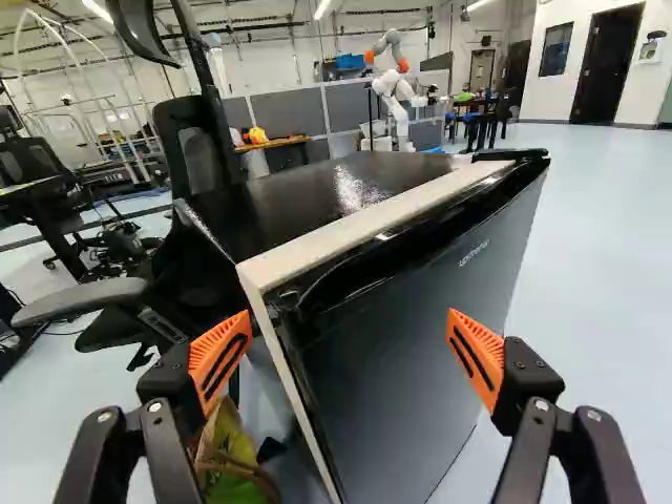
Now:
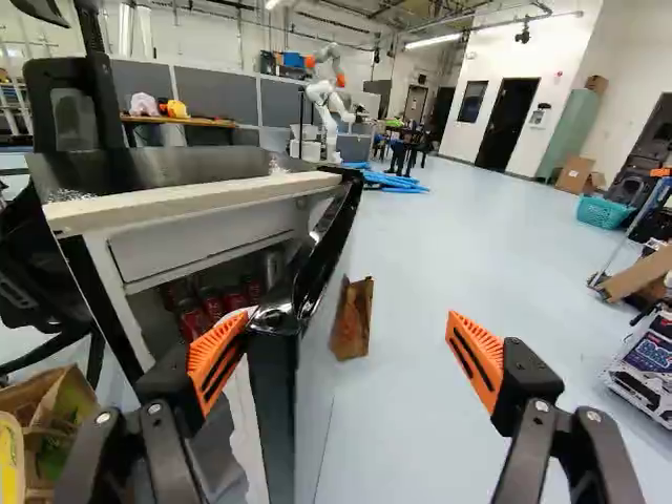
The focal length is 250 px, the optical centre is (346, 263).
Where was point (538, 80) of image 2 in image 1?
[641, 5]
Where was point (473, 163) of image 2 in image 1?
[567, 121]
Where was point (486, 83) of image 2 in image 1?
[571, 25]
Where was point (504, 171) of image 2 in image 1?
[612, 123]
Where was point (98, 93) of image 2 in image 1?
[216, 127]
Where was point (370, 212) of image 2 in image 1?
hidden
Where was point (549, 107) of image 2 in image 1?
[664, 35]
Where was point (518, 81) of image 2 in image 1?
[614, 13]
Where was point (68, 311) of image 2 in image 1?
hidden
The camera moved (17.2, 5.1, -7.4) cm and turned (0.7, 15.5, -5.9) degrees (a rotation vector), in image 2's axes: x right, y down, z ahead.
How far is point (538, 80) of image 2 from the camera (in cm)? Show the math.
Match in image 1: (641, 5)
Lens distortion: too large to triangulate
Depth: about 511.9 cm
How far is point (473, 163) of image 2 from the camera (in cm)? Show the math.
Match in image 1: (567, 121)
Lens distortion: small
Without the rotation = (567, 121) rotated by (-0.7, -15.5, 5.9) degrees = (477, 165)
Parallax in x = 477 - 473 = 4 px, too small to triangulate
Depth: about 668.1 cm
